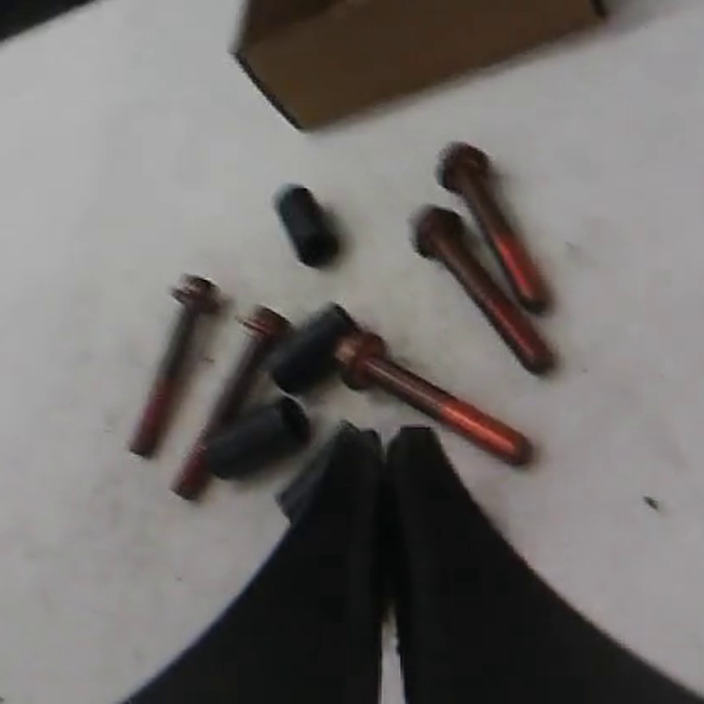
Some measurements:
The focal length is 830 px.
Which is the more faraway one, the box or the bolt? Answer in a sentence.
The box is further away.
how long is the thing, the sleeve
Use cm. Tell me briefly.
close to 3.9 centimetres
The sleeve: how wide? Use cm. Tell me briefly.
2.0 centimetres
